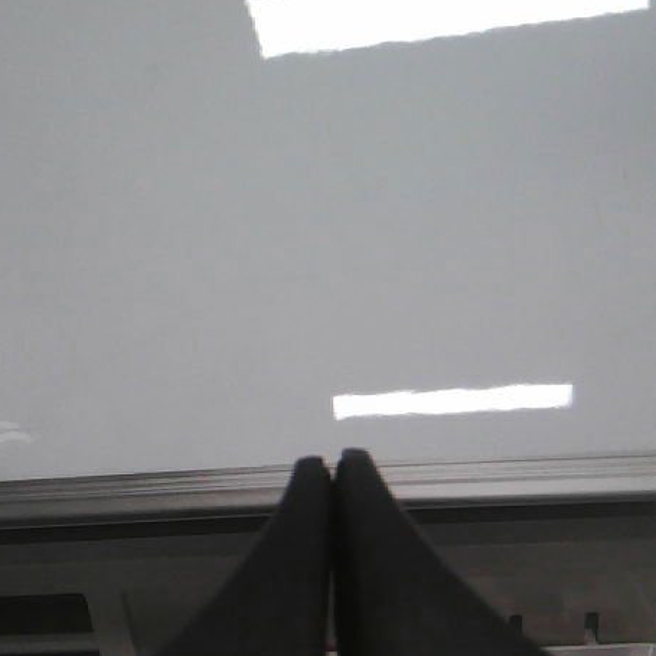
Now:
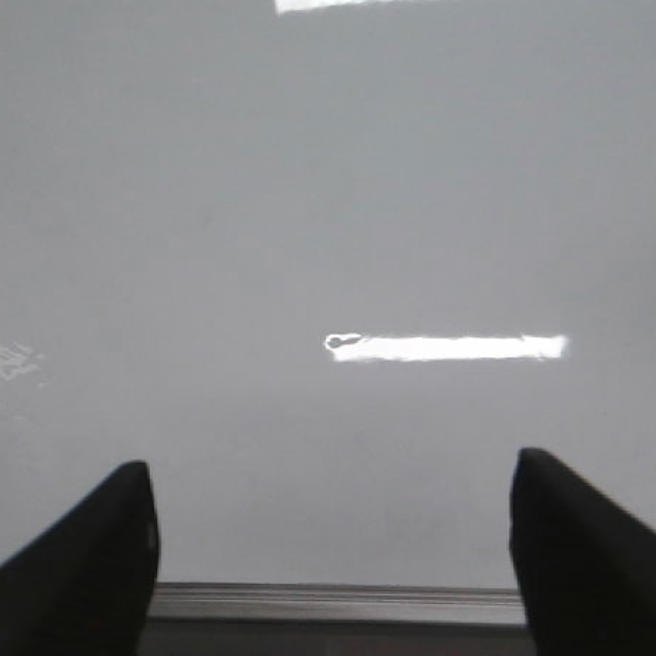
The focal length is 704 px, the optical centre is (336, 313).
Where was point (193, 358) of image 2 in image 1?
[139, 223]
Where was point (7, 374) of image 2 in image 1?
out of view
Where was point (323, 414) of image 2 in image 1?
[286, 275]
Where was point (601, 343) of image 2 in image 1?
[596, 175]
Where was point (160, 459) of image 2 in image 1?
[102, 336]
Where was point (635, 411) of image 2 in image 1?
[639, 247]
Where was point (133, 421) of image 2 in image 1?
[71, 297]
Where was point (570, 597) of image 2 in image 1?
on the gripper
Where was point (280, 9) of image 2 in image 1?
out of view
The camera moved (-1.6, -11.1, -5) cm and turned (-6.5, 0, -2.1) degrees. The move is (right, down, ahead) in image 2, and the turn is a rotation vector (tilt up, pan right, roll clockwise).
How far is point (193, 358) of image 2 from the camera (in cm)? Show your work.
Same point in image 1: (139, 223)
Lens distortion: small
Corrected for the turn = (139, 223) rotated by (6.5, 0, 2.1) degrees = (140, 133)
Parallax in y = 133 - 358 = -225 px
Pixels from centre = 133 - 313 = -180 px
Depth = (focal length × move down - pixels from centre × move ahead) / parallax = (704 × (-11.1) - (-180) × (-5)) / (-225) = (-7814.4 - 900) / (-225) = -8714.4 / (-225) = 38.7 cm
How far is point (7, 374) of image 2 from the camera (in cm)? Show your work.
Same point in image 1: out of view, so can't triangulate
Depth ≈ 40.1 cm
